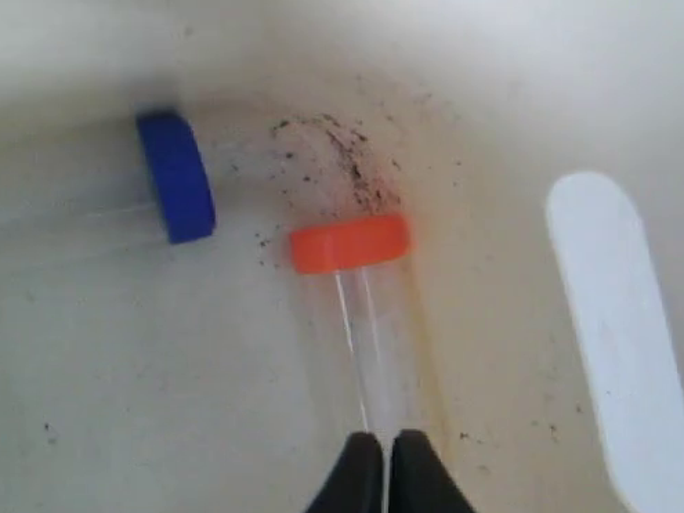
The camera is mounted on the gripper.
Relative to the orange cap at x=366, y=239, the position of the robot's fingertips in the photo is lower.
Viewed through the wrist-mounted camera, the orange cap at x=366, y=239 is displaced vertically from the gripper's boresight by 17 mm up.
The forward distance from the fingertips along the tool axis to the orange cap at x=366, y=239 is 98 mm.
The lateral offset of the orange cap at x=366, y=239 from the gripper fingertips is 7 mm to the left.
